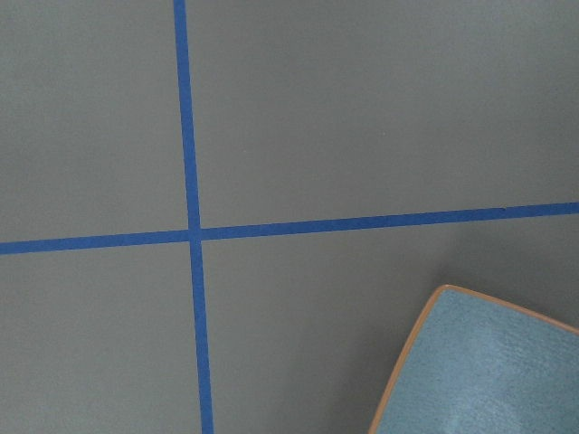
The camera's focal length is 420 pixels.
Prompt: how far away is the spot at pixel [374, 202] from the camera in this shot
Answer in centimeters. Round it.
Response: The camera is 36 cm from the spot at pixel [374, 202].

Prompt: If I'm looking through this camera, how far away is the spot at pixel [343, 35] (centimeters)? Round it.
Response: 36 cm.

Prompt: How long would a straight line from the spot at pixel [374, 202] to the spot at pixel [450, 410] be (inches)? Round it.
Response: About 7 in.

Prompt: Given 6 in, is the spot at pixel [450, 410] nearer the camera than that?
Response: no

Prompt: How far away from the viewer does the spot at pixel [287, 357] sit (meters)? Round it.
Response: Close to 0.36 m.

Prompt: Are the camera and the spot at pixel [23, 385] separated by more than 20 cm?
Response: yes

